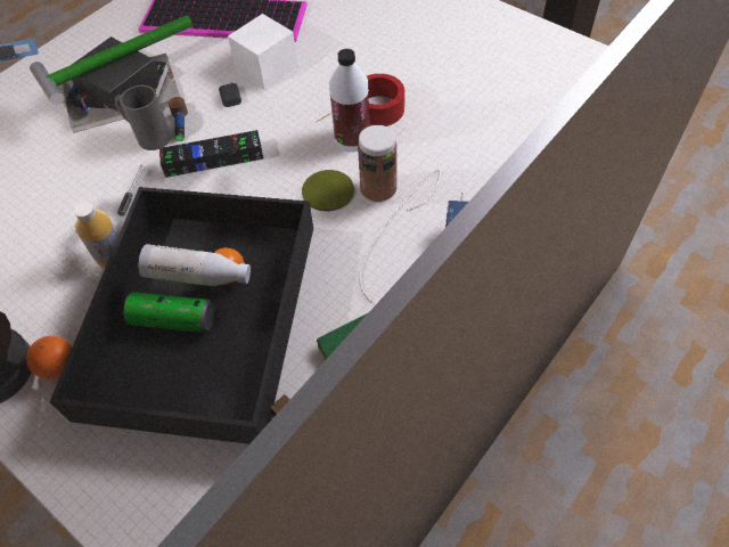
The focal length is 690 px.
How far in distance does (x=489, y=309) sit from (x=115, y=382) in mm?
599

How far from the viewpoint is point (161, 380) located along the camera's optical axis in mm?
1062

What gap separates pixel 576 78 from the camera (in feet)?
4.609

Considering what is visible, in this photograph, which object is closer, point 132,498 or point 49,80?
point 132,498

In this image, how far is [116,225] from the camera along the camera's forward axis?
1.239 metres

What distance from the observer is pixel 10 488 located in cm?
163.6

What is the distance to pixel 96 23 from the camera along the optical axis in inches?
61.72

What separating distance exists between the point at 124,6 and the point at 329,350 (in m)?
1.048

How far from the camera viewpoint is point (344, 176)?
4.190 ft

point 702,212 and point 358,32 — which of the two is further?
point 702,212

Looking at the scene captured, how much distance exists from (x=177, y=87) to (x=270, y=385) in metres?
0.730

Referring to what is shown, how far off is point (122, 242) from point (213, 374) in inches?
10.74

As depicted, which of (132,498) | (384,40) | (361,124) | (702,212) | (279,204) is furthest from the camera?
(702,212)

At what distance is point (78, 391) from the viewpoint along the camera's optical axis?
3.386 feet

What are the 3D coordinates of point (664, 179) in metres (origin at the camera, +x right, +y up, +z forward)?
(0.909, 0.285, 2.083)

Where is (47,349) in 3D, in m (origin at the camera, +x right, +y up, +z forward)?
(-0.477, -0.114, 1.033)

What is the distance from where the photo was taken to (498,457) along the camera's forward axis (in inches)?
64.22
